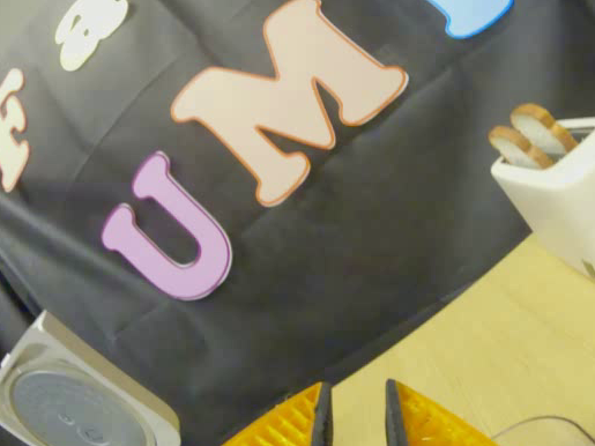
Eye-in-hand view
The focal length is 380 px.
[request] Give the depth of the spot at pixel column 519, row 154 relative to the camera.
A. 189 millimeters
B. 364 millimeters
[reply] B.
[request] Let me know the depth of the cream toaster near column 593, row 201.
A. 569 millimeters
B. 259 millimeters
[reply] B.
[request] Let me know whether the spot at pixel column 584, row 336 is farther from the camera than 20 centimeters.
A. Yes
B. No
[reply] A.
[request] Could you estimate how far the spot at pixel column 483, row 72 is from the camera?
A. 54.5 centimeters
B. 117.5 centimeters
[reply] A.
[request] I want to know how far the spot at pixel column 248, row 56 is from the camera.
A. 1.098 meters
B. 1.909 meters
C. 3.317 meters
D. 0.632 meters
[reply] D.
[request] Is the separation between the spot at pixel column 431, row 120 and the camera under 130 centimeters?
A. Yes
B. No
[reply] A.
